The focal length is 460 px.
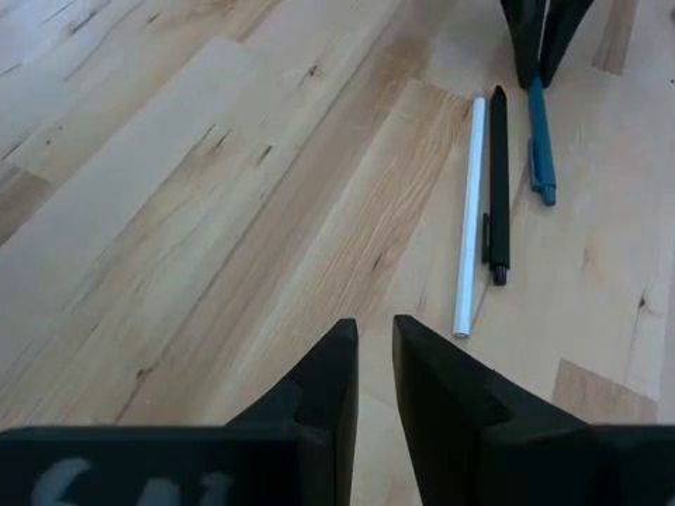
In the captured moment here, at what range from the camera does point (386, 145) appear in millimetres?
271

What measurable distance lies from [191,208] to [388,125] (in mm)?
127

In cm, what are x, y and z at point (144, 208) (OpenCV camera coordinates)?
(-10.0, -2.3, 23.4)

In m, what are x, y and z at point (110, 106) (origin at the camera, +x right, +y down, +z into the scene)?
(-0.134, -0.087, 0.266)

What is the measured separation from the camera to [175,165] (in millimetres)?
249

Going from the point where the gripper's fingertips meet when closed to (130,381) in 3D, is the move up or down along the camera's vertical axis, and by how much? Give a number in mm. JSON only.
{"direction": "down", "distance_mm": 34}

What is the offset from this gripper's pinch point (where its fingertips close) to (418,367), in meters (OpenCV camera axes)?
(0.006, 0.001, -0.026)

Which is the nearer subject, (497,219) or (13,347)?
(13,347)

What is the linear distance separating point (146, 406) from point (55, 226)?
10.5cm

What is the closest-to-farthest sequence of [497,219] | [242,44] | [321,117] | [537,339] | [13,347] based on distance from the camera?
[13,347], [537,339], [497,219], [321,117], [242,44]

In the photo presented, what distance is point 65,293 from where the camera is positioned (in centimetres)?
20.7

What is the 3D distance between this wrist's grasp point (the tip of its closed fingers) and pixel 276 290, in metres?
0.115

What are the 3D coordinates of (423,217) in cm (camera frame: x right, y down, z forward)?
(4.7, -1.9, 24.7)

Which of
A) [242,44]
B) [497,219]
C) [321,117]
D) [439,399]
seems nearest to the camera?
[439,399]

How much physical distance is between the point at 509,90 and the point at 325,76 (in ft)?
0.404

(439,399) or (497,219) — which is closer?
(439,399)

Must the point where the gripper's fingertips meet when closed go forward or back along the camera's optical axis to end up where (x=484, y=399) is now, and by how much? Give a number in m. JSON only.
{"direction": "back", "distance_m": 0.044}

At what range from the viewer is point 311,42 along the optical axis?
31.2cm

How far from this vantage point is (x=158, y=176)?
0.244 meters

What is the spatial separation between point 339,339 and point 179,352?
0.131 m

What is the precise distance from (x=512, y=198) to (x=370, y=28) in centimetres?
16.3

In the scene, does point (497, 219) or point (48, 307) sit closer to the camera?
point (48, 307)

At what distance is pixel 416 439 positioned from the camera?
0.085 metres

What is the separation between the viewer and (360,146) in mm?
268

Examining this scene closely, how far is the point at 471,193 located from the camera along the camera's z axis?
255 millimetres

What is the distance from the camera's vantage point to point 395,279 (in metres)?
0.228

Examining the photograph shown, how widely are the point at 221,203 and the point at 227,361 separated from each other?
86 millimetres
